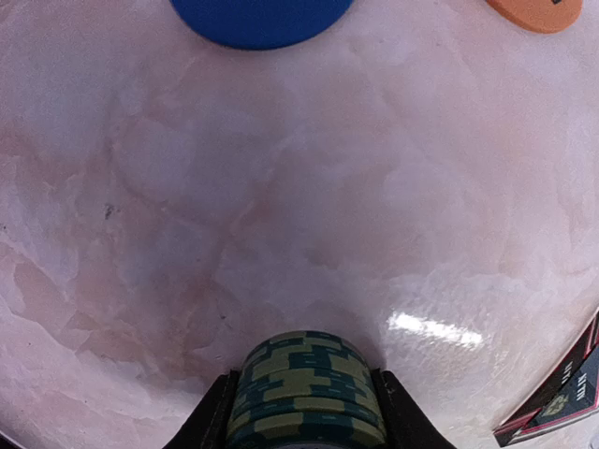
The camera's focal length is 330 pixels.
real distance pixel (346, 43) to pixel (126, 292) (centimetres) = 8.9
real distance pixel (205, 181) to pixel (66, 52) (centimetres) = 5.7
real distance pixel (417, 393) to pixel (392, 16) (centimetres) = 11.2
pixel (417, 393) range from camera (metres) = 0.097
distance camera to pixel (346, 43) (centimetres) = 6.9
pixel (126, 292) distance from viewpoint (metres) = 0.086
